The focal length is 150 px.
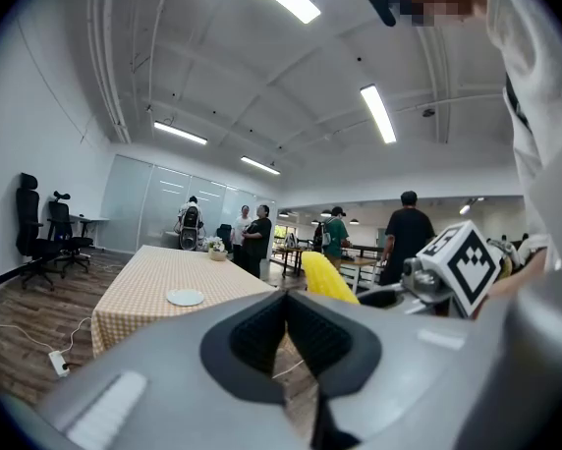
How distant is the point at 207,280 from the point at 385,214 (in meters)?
5.969

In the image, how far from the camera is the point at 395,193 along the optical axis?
2.918 metres

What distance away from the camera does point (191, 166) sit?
3.699m

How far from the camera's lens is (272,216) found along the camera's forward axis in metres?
5.776

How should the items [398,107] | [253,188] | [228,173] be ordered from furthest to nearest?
[253,188] → [228,173] → [398,107]

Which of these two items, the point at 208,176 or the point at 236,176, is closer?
the point at 208,176

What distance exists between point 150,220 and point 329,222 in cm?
419.3

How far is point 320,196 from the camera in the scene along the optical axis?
4515 mm

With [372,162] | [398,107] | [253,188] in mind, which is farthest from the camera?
[253,188]

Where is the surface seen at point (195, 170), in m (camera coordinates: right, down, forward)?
(-2.509, -1.568, 3.787)

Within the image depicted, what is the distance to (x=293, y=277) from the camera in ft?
12.300

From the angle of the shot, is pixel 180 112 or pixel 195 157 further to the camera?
pixel 195 157

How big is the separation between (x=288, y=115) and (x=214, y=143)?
2525 mm

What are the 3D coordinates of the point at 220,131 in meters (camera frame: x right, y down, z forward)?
(-1.681, -2.589, 3.484)

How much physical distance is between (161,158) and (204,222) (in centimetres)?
217.8

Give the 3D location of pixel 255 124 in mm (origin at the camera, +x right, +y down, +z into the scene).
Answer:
(-658, -2633, 3361)

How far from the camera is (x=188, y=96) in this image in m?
2.322

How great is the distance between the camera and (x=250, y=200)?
5065mm

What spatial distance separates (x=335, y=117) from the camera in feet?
9.293

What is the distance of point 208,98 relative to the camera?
2.462 meters

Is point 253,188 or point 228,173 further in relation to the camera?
point 253,188

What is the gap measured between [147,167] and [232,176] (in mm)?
2515

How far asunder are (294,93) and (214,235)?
165.53 inches
